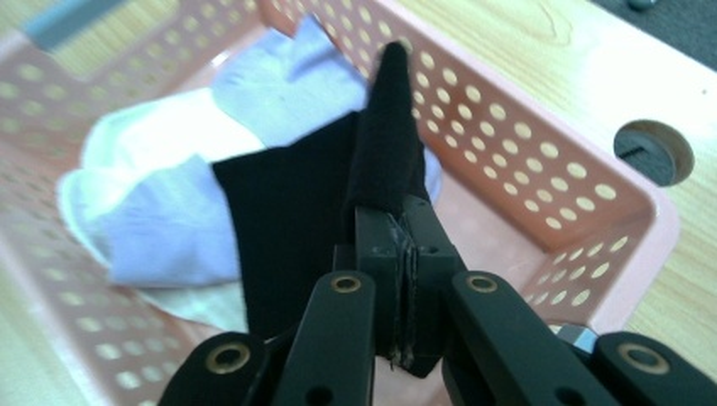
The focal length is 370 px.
Depth reading at the point at (x=178, y=193)? Use cm. Round it. Write numbers in words. Twenty-three centimetres
How far is the pink basket at (x=541, y=159) from where the picture was taken? Use cm. Round it. Write numbers in words. Eighteen centimetres
Along the viewing direction, how far away is the point at (x=616, y=329)? Use cm. Round it. Write numbers in words. Thirteen centimetres
